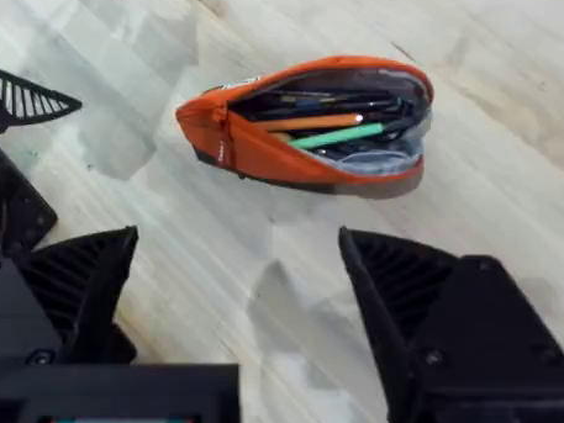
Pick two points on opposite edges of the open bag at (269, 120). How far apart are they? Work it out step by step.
Real size ≈ 23.5 cm
Endpoints: (175, 116), (428, 128)
Size in pixels = sqrt((428 - 175)^2 + (128 - 116)^2) = 253 px
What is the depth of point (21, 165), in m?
0.541
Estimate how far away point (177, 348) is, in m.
0.469
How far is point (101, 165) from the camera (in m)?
0.515
